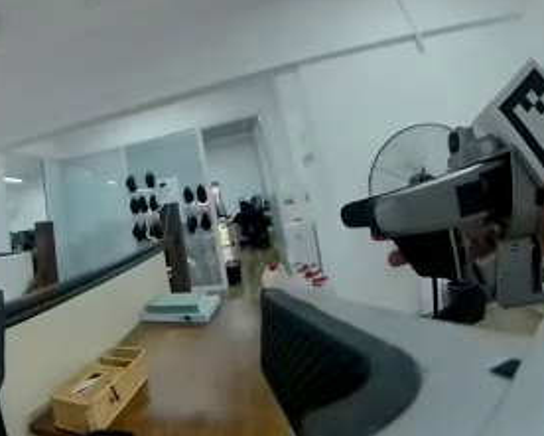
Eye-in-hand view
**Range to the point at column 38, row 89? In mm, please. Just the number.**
2237

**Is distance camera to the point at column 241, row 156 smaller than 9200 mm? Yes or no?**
Yes

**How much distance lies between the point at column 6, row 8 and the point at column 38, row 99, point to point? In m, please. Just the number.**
1.240

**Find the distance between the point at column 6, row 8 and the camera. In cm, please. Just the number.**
181.5

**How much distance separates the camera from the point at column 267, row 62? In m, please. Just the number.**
2.305

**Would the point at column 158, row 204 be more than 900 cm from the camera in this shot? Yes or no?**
No

